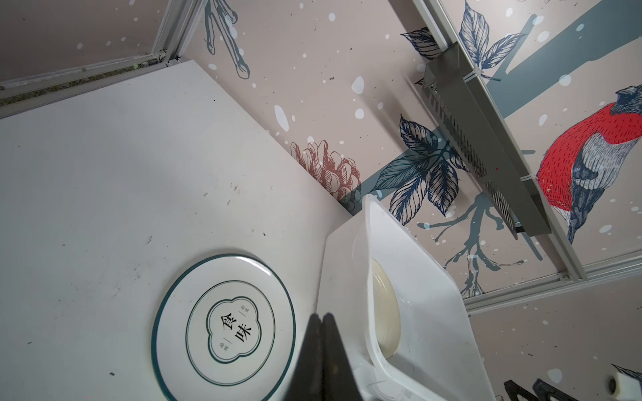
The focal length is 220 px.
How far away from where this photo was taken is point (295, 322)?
0.382 meters

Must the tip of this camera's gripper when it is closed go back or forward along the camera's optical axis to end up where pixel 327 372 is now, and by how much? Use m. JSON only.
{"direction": "back", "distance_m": 0.030}

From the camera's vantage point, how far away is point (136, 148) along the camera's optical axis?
1.086 ft

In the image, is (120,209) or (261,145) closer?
(120,209)

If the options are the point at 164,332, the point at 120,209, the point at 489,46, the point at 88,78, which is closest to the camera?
the point at 164,332

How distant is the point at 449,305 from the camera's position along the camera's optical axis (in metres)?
0.617

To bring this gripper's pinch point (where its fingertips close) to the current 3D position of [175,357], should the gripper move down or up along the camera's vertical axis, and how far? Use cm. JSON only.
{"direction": "down", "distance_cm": 12.0}

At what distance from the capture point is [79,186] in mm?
263

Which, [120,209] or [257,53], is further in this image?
[257,53]

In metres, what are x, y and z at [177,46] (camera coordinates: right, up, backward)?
(-0.317, 0.311, -0.502)

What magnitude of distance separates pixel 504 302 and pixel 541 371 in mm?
196

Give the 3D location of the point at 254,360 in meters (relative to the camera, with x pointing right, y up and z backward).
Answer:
(-0.090, -0.212, -0.310)

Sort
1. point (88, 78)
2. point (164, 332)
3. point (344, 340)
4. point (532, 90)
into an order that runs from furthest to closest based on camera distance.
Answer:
point (532, 90), point (88, 78), point (344, 340), point (164, 332)

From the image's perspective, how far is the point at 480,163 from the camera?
0.413 metres

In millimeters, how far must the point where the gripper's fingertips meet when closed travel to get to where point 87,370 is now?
260

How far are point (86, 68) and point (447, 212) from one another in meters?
0.874

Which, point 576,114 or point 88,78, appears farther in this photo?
point 576,114

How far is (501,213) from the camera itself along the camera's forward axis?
0.483 m

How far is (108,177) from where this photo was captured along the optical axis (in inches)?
11.36

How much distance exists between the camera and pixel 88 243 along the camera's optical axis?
24.6 cm

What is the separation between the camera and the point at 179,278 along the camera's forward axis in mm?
292

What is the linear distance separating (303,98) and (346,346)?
485 mm

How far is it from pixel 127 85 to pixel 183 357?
0.393 meters

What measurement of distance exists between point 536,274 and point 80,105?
3.938 ft

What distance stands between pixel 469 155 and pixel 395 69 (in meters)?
0.229

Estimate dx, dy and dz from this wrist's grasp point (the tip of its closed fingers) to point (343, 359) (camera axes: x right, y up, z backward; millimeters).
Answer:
(8, 4, 25)

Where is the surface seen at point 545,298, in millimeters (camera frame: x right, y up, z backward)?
(733, -314, -731)
